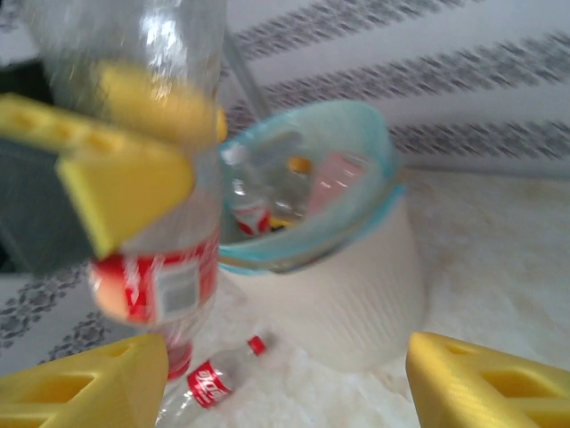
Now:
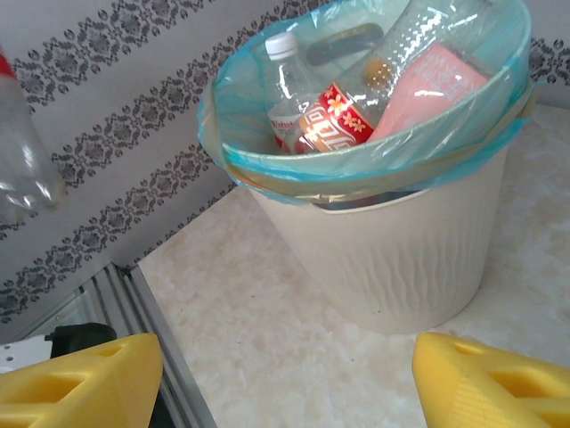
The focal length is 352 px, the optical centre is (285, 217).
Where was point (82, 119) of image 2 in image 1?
hidden
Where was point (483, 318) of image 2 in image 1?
hidden
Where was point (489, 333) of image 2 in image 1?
hidden
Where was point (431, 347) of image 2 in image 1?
on the gripper
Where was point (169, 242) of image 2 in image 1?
hidden
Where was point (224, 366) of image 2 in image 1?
out of view
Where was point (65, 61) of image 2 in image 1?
hidden
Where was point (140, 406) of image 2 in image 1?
on the gripper
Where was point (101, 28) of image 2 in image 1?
hidden
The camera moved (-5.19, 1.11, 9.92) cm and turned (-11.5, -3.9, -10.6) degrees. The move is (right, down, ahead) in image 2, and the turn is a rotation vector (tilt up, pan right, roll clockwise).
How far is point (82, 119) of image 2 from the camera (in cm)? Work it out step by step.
In image 1: hidden, so can't triangulate
Estimated depth ≈ 58.6 cm
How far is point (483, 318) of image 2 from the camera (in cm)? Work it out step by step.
In image 1: hidden, so can't triangulate
Estimated depth ≈ 39.8 cm
